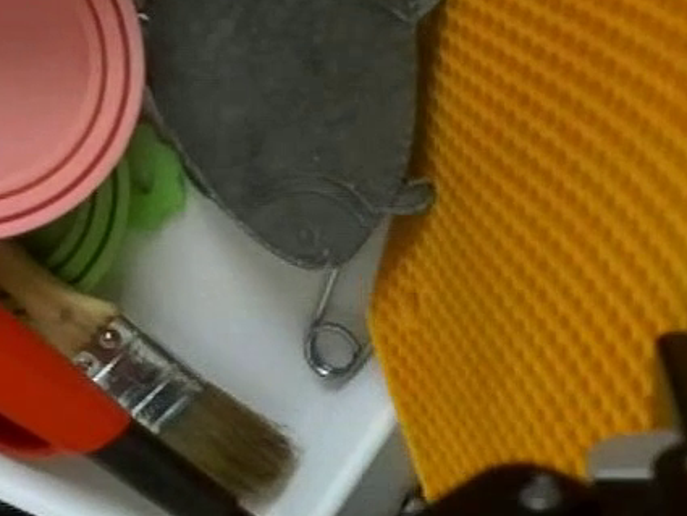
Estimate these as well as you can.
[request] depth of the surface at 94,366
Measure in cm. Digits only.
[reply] 34
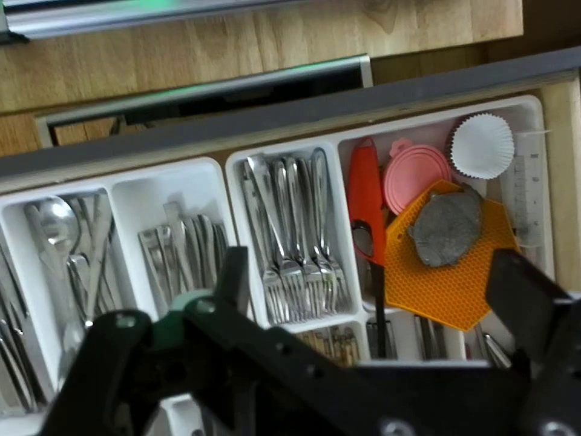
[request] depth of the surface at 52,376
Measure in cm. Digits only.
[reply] 51
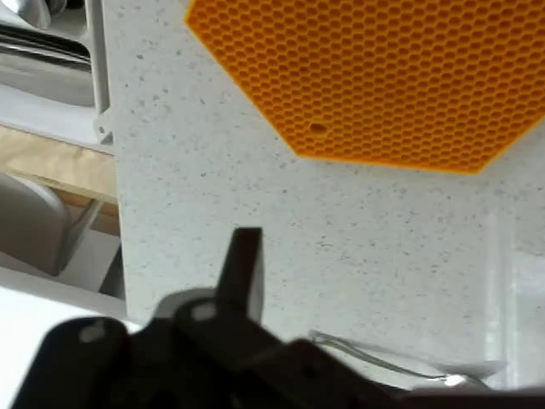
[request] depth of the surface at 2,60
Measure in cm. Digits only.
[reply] 55
